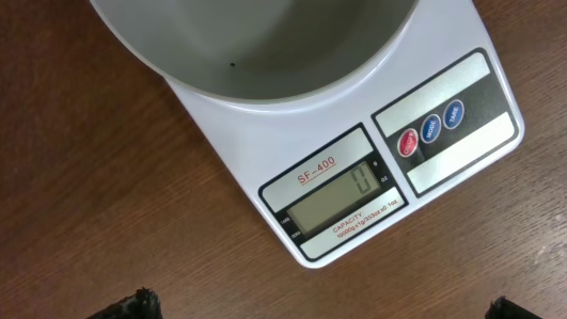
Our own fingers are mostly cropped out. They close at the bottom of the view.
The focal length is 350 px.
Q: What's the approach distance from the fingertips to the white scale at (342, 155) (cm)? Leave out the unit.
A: 10.9
